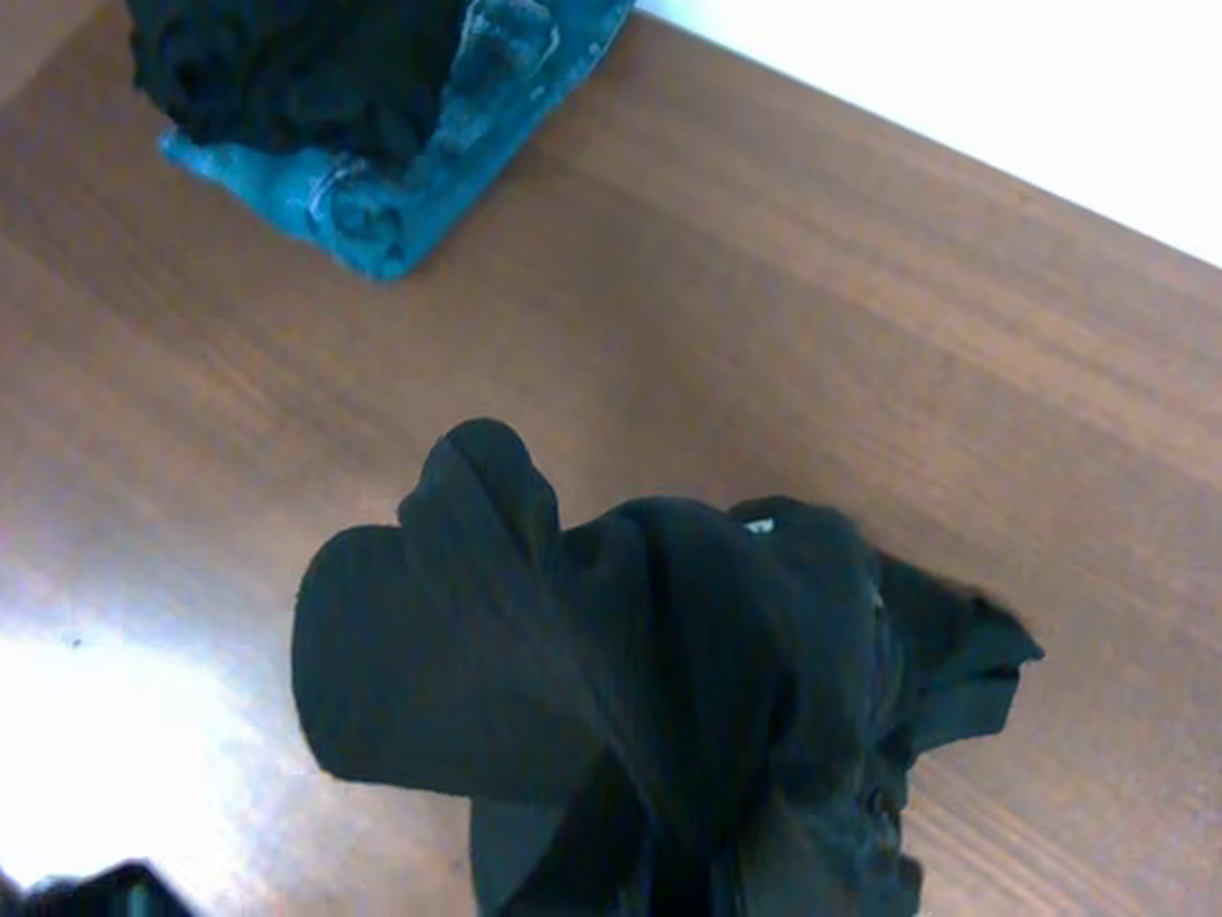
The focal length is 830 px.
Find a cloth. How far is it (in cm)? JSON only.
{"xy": [367, 207], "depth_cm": 55.9}
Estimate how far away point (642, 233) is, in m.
0.599
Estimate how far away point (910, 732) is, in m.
0.456
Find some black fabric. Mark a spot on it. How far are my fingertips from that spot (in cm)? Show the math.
Where the fingertips would meet: pixel (678, 760), depth ≈ 9.5 cm
Black fabric: pixel (276, 75), depth ≈ 51.9 cm
Forward = object depth - fingertip depth = 51.9 - 9.5 = 42.4 cm
Right of the fingertips ≈ -25.5 cm
Down from the fingertips ≈ -27.6 cm
Total distance = sqrt(forward^2 + right^2 + down^2) = sqrt(42.4^2 + (-25.5)^2 + (-27.6)^2) = 56.7 cm
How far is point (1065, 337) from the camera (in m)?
0.547
